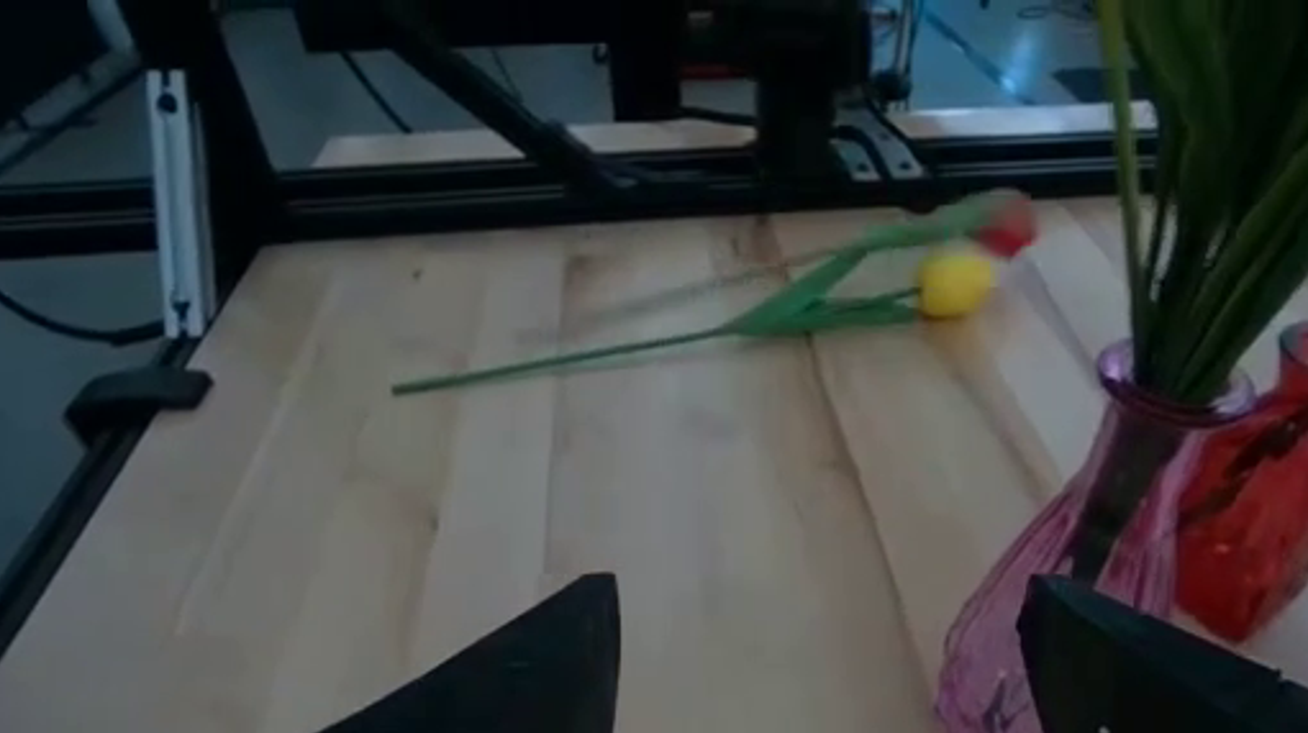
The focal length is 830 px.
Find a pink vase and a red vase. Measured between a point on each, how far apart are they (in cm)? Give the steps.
Pink vase: at (1098, 536), depth: about 21.6 cm
Red vase: at (1270, 490), depth: about 27.9 cm
Gap in the image plane: about 8.6 cm
Depth gap = 27.9 - 21.6 = 6.3 cm
Distance = sqrt(gap in the image plane^2 + depth gap^2) = sqrt(8.6^2 + 6.3^2) = 10.7 cm
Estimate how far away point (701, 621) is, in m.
0.313
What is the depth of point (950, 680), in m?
0.274
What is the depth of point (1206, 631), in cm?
31.1
